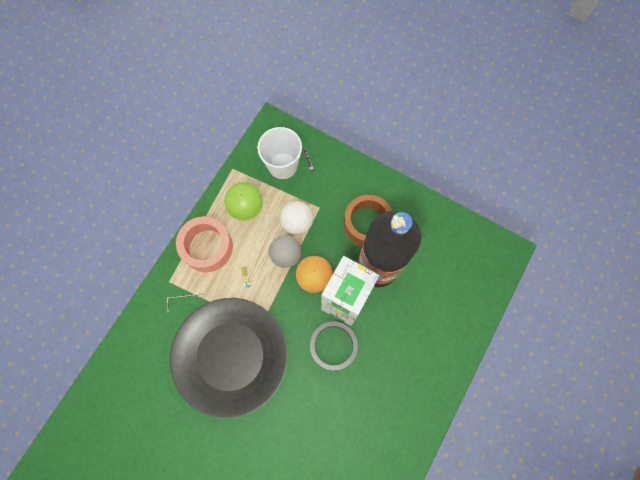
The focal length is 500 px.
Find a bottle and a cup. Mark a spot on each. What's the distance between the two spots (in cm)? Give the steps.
Bottle: pixel (390, 245), depth ≈ 77.9 cm
Cup: pixel (280, 151), depth ≈ 109.6 cm
Offset across the image ≈ 28.3 cm
Depth offset = 109.6 − 77.9 = 31.7 cm
Straight-line distance = √(offset across the image² + depth offset²) = √(28.3² + 31.7²) = 42.5 cm
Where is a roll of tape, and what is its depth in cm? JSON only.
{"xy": [358, 205], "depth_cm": 104.3}
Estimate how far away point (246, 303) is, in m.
1.002
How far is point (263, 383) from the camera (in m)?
0.967
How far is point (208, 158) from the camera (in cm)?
176.6
